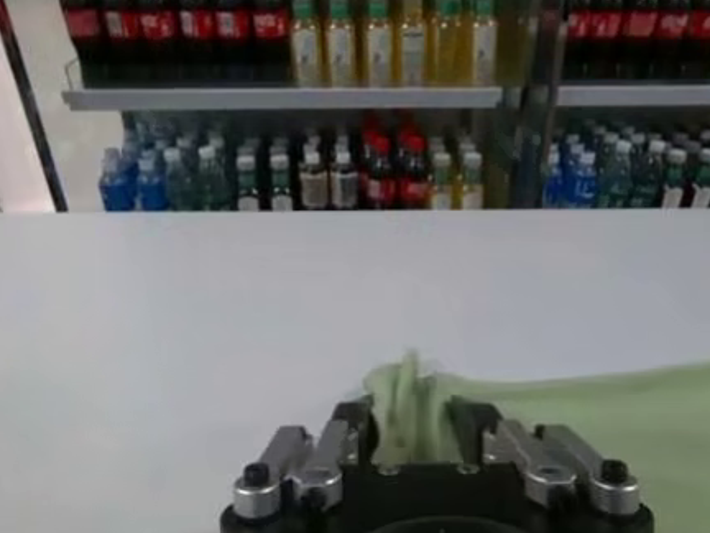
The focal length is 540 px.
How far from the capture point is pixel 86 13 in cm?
97.2

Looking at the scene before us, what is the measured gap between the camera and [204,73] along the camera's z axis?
105.1cm

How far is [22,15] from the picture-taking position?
3.399 ft

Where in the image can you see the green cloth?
(410, 393)

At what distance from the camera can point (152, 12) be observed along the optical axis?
0.98 m

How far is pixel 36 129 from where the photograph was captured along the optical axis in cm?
105.7
